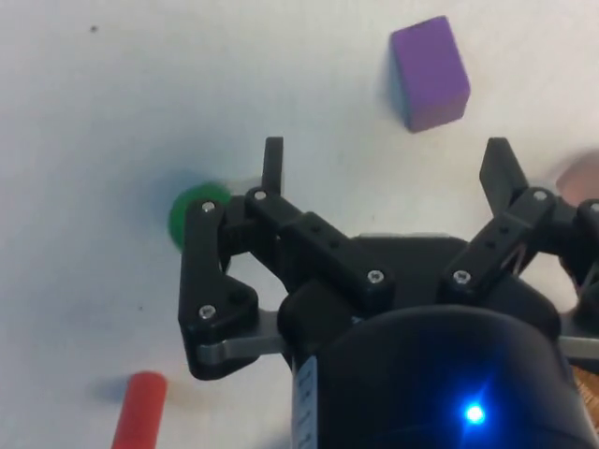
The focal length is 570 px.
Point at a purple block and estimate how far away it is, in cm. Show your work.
Position in the image: (428, 71)
Opposite edges: (420, 23), (442, 124)
Apparent size = √((442 - 420)² + (124 - 23)²) = 103 px
True size ≈ 5.4 cm
Depth = focal length · true size / apparent size = 570 · 5.4 / 103 = 29.9 cm
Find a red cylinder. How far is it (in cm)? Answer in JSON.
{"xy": [138, 412], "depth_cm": 39.8}
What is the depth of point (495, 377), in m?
0.111
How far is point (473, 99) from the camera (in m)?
0.309
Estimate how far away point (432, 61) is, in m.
0.275
